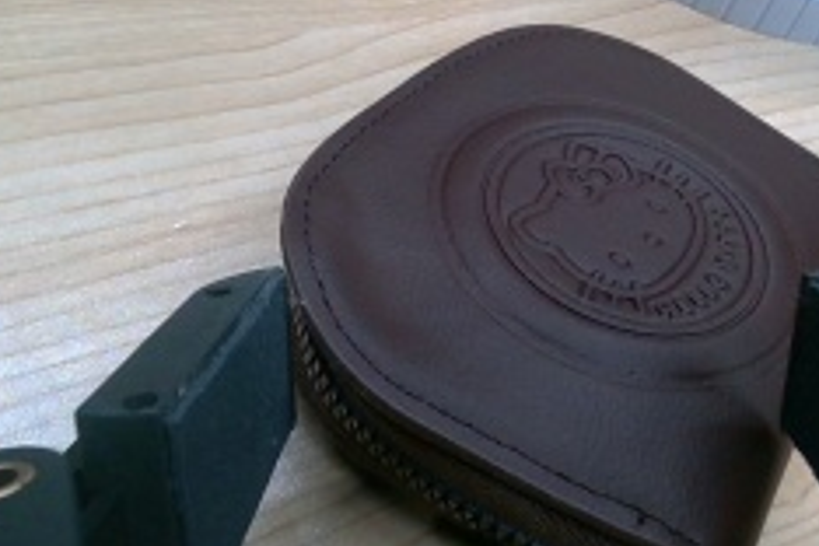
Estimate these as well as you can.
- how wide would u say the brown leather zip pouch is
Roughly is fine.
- Approx. 8 centimetres
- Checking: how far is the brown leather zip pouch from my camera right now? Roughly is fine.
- Approx. 12 centimetres
